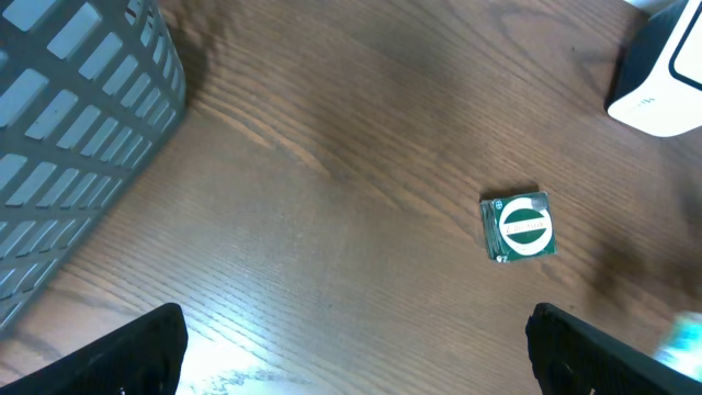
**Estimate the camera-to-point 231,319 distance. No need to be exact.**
0.32 meters.

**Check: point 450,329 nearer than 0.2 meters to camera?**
No.

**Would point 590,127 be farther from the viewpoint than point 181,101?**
Yes.

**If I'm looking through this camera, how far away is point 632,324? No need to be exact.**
0.38 meters.

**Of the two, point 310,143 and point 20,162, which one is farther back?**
Point 310,143.

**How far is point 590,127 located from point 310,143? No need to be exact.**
0.32 meters.

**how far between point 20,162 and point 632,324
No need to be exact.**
0.53 meters.

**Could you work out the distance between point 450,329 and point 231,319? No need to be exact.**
0.21 meters.

